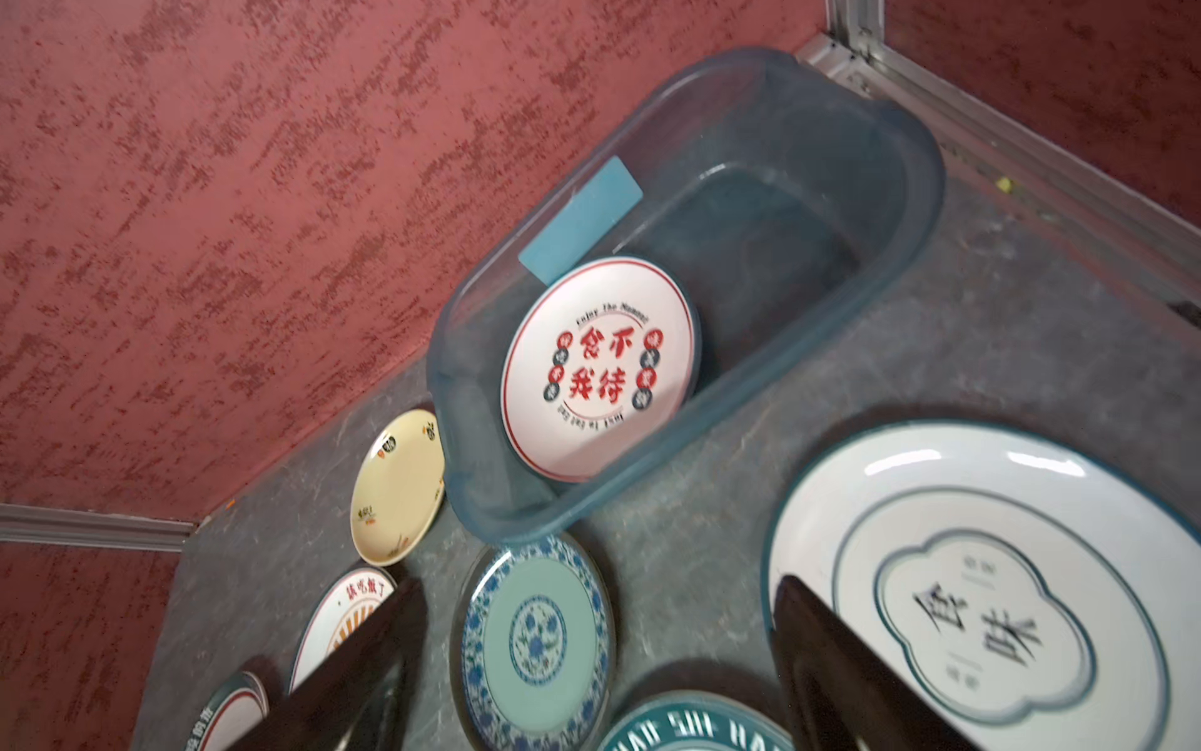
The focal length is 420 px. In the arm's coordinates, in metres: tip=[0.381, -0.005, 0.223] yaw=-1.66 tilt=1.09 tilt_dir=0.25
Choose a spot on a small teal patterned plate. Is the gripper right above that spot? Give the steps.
Small teal patterned plate: pixel (537, 640)
Spot straight below the gripper: (780, 613)
Error right in the image ≈ -0.177 m
Error up in the image ≈ -0.014 m
Image right, in the arm's axes = (cos(yaw), sin(yaw)) = (cos(-1.66), sin(-1.66)) = (-0.089, -0.996)
Image up, in the arm's axes = (-sin(yaw), cos(yaw)) = (0.996, -0.089)
Move = error right × image right + error up × image up = -0.177 × (-0.089, -0.996) + (-0.014) × (0.996, -0.089) = (0.002, 0.178) m
Goal = tip + move = (0.381, -0.005) + (0.002, 0.178) = (0.383, 0.173) m
Distance to move = √(0.002² + 0.178²) = 0.178 m
Lined up (within 0.02 m)? 0.178 ≥ 0.02, so no
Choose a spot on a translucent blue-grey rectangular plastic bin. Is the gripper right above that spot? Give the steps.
Translucent blue-grey rectangular plastic bin: pixel (911, 169)
Spot straight below the gripper: (780, 613)
Error right in the image ≈ 0.123 m
Error up in the image ≈ 0.185 m
Image right, in the arm's axes = (cos(yaw), sin(yaw)) = (cos(-1.66), sin(-1.66)) = (-0.089, -0.996)
Image up, in the arm's axes = (-sin(yaw), cos(yaw)) = (0.996, -0.089)
Move = error right × image right + error up × image up = 0.123 × (-0.089, -0.996) + 0.185 × (0.996, -0.089) = (0.173, -0.139) m
Goal = tip + move = (0.381, -0.005) + (0.173, -0.139) = (0.554, -0.144) m
Distance to move = √(0.173² + (-0.139)²) = 0.222 m
Lined up (within 0.02 m)? 0.222 ≥ 0.02, so no
